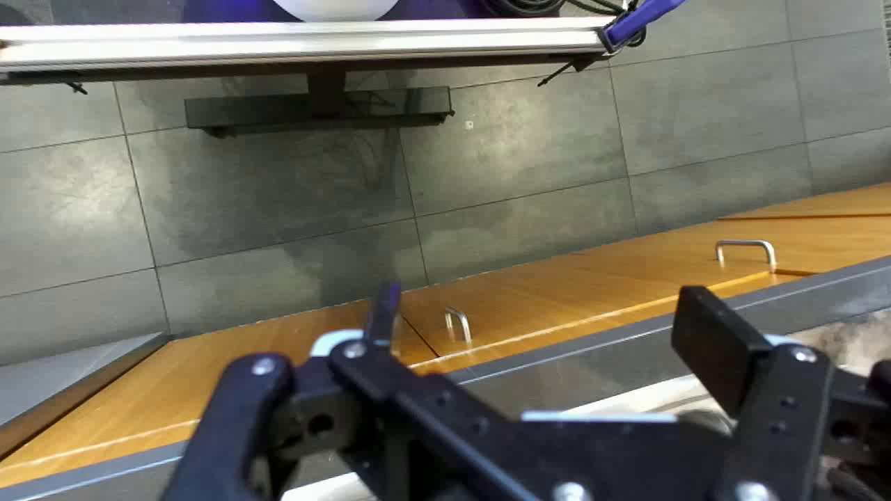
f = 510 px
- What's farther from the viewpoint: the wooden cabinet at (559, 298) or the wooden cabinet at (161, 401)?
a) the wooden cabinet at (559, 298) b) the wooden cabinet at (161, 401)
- a) the wooden cabinet at (559, 298)
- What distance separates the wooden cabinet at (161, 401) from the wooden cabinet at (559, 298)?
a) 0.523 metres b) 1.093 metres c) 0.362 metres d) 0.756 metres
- a) 0.523 metres
